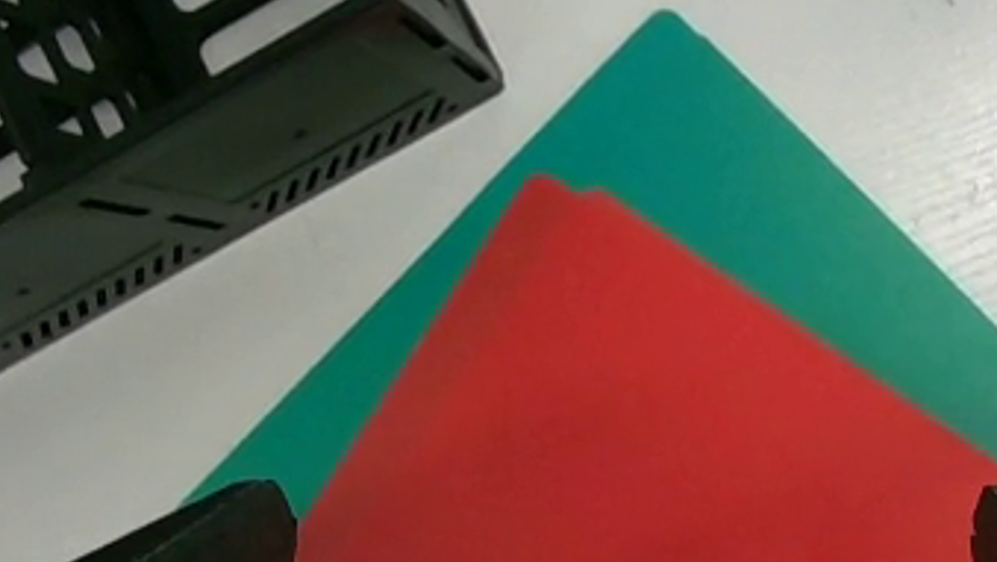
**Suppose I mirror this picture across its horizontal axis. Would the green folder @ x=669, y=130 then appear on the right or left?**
right

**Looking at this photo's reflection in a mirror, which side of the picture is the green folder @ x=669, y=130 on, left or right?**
left

